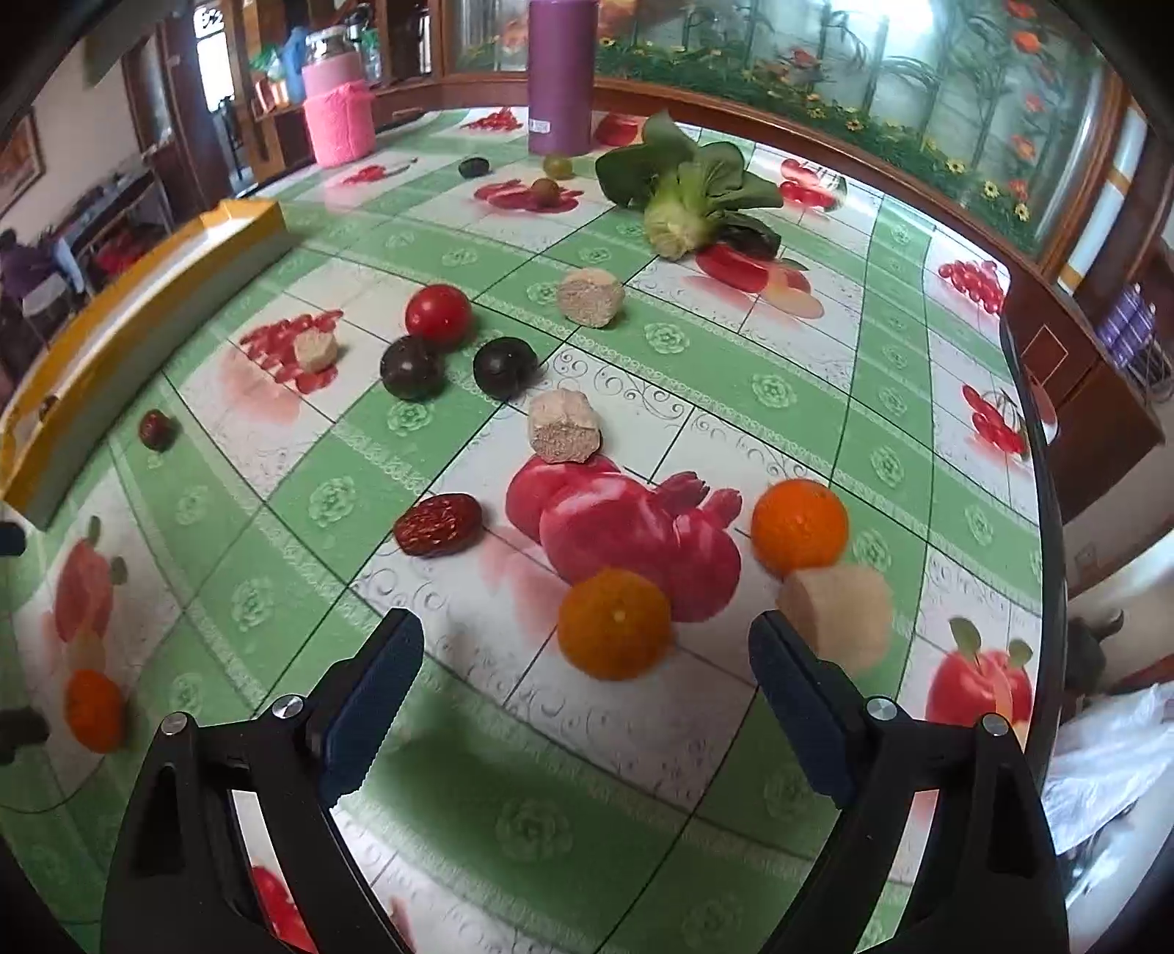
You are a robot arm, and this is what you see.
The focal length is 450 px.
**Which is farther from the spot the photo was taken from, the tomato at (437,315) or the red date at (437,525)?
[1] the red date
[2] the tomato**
[2] the tomato

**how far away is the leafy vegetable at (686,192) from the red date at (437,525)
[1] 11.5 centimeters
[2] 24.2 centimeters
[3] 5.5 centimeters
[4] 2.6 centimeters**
[2] 24.2 centimeters

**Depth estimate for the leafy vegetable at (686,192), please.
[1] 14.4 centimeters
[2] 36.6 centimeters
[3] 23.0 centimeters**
[3] 23.0 centimeters

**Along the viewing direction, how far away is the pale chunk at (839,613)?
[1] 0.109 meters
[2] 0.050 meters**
[1] 0.109 meters

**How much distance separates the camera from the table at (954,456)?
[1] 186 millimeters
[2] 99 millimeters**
[1] 186 millimeters

